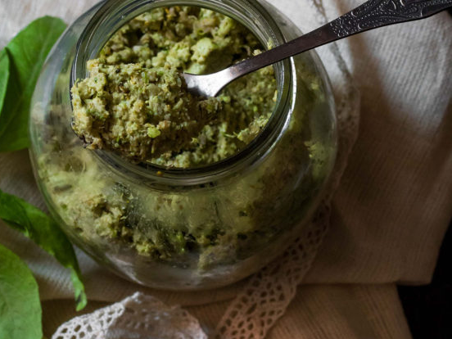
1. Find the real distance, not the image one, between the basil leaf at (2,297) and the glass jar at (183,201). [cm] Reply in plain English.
The direct distance between the basil leaf at (2,297) and the glass jar at (183,201) works out to 9.2 centimeters.
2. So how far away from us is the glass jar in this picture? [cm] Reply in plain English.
The distance from the camera to the glass jar comes out to 40.1 centimeters.
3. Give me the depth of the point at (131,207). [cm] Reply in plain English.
From the viewpoint of this photo, the point at (131,207) is 40.6 centimeters away.
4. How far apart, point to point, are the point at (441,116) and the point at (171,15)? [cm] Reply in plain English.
The vector from the point at (441,116) to the point at (171,15) has a length of 12.4 centimeters.
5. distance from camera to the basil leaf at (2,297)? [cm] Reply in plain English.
Relative to the camera, the basil leaf at (2,297) sits at a depth of 45.3 centimeters.
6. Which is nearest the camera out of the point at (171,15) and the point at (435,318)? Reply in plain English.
Weighing the point at (171,15) against the point at (435,318) for camera distance, the nearer is the point at (171,15).
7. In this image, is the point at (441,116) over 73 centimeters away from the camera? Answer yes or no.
No
